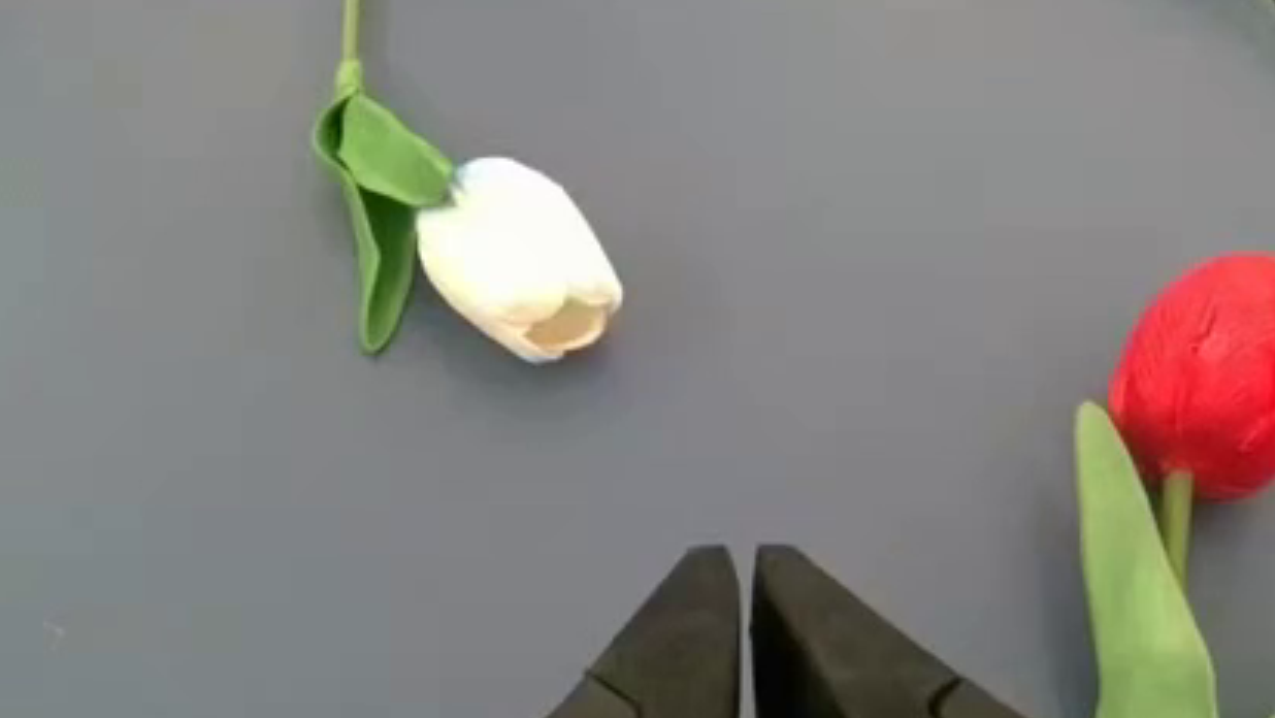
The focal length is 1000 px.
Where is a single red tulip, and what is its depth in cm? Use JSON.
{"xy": [1211, 372], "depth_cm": 16.7}
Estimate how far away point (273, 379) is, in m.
0.211
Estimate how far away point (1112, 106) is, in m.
0.262
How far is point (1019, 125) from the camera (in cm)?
25.9
